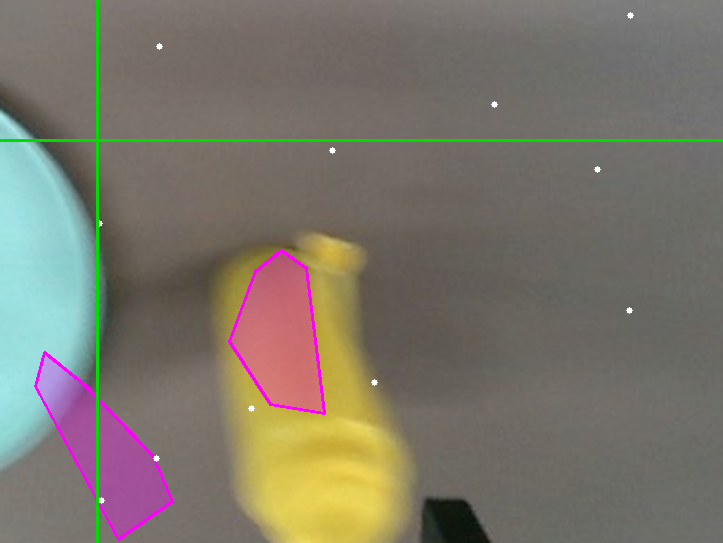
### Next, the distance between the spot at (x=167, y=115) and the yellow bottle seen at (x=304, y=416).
Roughly 15.1 cm

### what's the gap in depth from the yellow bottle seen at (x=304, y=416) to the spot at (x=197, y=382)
Roughly 13.9 cm

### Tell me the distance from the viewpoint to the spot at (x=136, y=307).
Roughly 40.4 cm

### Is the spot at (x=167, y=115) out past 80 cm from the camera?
No

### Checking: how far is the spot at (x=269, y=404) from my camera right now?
Roughly 29.7 cm

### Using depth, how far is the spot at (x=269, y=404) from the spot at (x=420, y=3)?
Roughly 18.0 cm

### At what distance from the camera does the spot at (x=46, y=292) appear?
Roughly 37.8 cm

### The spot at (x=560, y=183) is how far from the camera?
Roughly 42.5 cm

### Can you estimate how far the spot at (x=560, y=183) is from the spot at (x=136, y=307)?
Roughly 19.7 cm

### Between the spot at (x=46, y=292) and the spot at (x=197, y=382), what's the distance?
Roughly 8.6 cm

